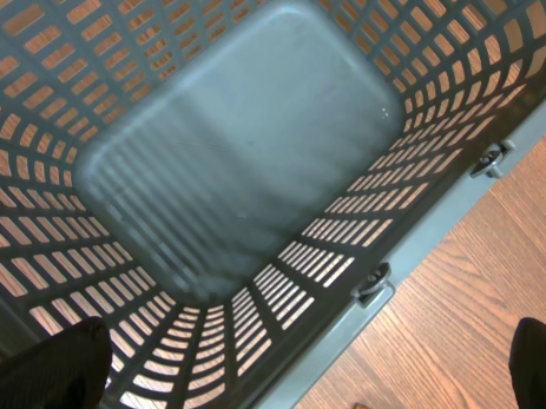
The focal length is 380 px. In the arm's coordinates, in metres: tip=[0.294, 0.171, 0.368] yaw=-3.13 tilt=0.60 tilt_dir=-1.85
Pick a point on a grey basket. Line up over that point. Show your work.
Grey basket: at (433, 109)
Spot straight below the gripper: (242, 267)
Gap right in the picture ≈ 0.198 m
Gap up in the picture ≈ 0.177 m
Picture right, in the arm's axes = (cos(yaw), sin(yaw)) = (cos(-3.13), sin(-3.13)) = (-1.000, -0.012)
Picture up, in the arm's axes = (-sin(yaw), cos(yaw)) = (0.012, -1.000)
Move = gap right * picture right + gap up * picture up = 0.198 * (-1.000, -0.012) + 0.177 * (0.012, -1.000) = (-0.196, -0.179) m
Goal = tip + move = (0.294, 0.171) + (-0.196, -0.179) = (0.098, -0.008) m
Distance to move = sqrt((-0.196)^2 + (-0.179)^2) = 0.265 m
Lined up to begin with (within 0.02 m)? 0.265 >= 0.02, so no
